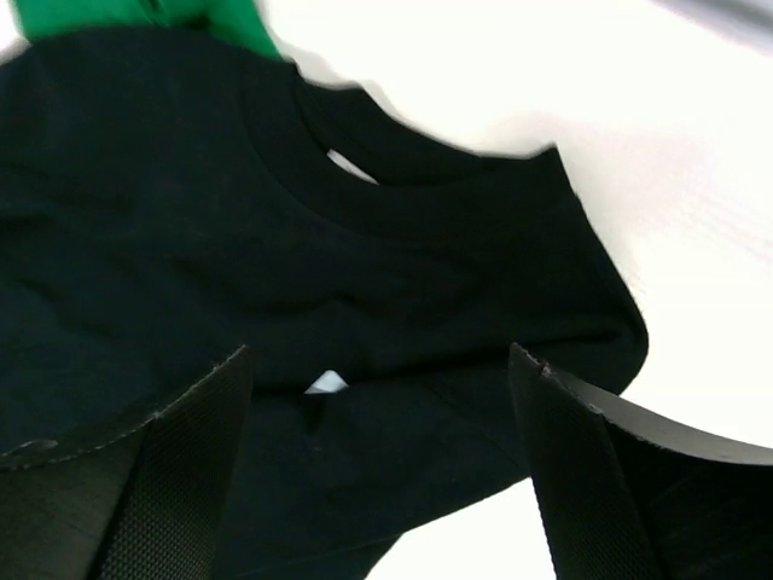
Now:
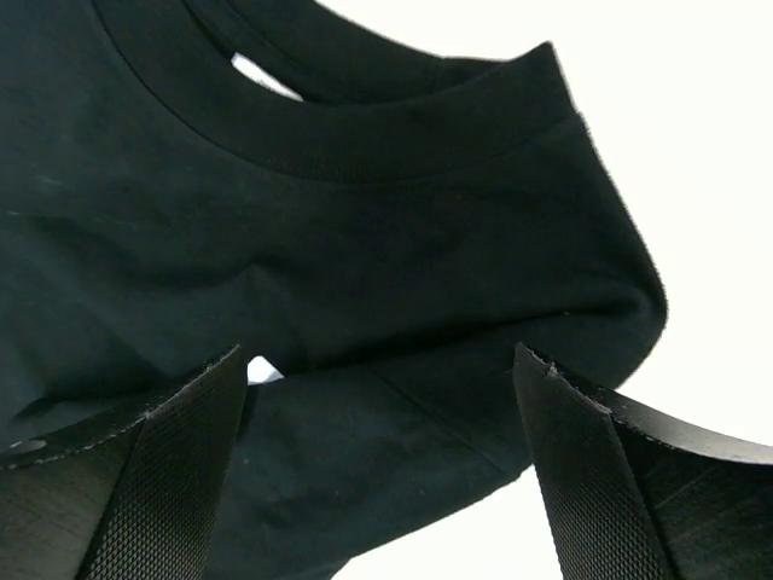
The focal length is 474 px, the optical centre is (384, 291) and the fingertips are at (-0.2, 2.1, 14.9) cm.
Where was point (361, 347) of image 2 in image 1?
[413, 363]
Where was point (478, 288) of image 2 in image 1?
[501, 322]
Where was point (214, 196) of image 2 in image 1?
[308, 248]
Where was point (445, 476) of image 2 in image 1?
[472, 466]
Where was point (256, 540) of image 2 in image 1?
[317, 519]
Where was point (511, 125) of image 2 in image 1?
[527, 203]
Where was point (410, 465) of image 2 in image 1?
[444, 455]
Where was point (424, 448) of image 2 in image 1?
[456, 441]
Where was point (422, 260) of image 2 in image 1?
[458, 300]
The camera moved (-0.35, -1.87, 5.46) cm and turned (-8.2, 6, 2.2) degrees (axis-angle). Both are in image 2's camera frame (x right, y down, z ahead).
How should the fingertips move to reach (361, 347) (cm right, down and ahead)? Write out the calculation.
Match in image 1: (413, 363)
Lens distortion: small
Without the rotation = (413, 363) rotated by (8.2, -6, -2.2) degrees = (365, 294)
Disparity in y = 294 - 347 = -53 px
Pixels from centre = 294 - 291 = 3 px
Depth = (focal length * move down - pixels from centre * move ahead) / disparity = (474 * (-1.87) - 3 * 5.46) / (-53) = (-886.38 - 16.38) / (-53) = -902.76 / (-53) = 17.0 cm
Right of the camera = (x - centre x) * depth / focal length = (361 - 384) * 17.0 / 474 = -0.8 cm
Down from the camera = (y - centre y) * depth / focal length = (347 - 291) * 17.0 / 474 = 2.0 cm
From the fingertips = (right, down, depth) - fingertips = (-0.8, 2.0, 17.0) - (-0.2, 2.1, 14.9) = (-0.6, -0.1, 2.1) cm
Would closing now pinch that exact spot? maybe
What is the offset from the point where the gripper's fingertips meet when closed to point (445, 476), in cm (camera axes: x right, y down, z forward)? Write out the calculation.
Match in image 1: (472, 466)
Lens distortion: small
Without the rotation = (472, 466) rotated by (8.2, -6, -2.2) degrees = (424, 388)
Disparity in y = 388 - 476 = -88 px
Pixels from centre = 388 - 291 = 97 px
Depth = (focal length * move down - pixels from centre * move ahead) / disparity = (474 * (-1.87) - 97 * 5.46) / (-88) = (-886.38 - 529.62) / (-88) = -1416 / (-88) = 16.1 cm
Right of the camera = (x - centre x) * depth / focal length = (445 - 384) * 16.1 / 474 = 2.1 cm
Down from the camera = (y - centre y) * depth / focal length = (476 - 291) * 16.1 / 474 = 6.3 cm
From the fingertips = (right, down, depth) - fingertips = (2.1, 6.3, 16.1) - (-0.2, 2.1, 14.9) = (2.3, 4.2, 1.2) cm
Would closing now pinch that exact spot? no
